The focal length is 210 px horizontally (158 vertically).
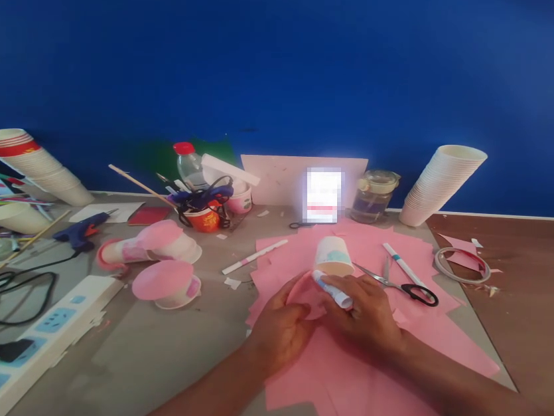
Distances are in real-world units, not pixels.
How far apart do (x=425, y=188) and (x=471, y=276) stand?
22.0 cm

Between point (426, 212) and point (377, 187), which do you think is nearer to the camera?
point (377, 187)

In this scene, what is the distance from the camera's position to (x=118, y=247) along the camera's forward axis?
41.7 cm

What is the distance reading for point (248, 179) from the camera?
45.9 cm

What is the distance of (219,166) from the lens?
423 millimetres

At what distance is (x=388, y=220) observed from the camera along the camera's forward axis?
48.5 cm

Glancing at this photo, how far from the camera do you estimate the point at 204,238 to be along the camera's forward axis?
48.4 cm

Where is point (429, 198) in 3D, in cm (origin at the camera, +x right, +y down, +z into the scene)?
(28.6, -2.3, 36.7)

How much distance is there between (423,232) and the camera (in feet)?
1.443

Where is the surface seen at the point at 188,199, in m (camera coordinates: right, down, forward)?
(-0.157, -0.022, 0.402)

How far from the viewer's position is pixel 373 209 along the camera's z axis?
0.427 meters

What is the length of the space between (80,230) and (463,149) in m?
0.778

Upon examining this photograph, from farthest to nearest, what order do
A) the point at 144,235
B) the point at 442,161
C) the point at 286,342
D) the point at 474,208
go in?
the point at 474,208, the point at 144,235, the point at 442,161, the point at 286,342

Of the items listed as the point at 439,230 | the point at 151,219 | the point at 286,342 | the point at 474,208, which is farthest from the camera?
the point at 474,208

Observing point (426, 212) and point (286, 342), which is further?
point (426, 212)

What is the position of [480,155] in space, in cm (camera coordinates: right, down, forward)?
(31.8, -10.9, 29.2)

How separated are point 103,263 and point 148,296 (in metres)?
0.176

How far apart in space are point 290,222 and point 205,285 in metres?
0.229

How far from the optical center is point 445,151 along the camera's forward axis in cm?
30.9

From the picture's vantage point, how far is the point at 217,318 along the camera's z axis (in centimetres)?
34.2

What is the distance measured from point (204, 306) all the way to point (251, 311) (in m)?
0.078

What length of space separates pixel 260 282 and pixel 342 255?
15.5cm

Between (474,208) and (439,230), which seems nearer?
(439,230)
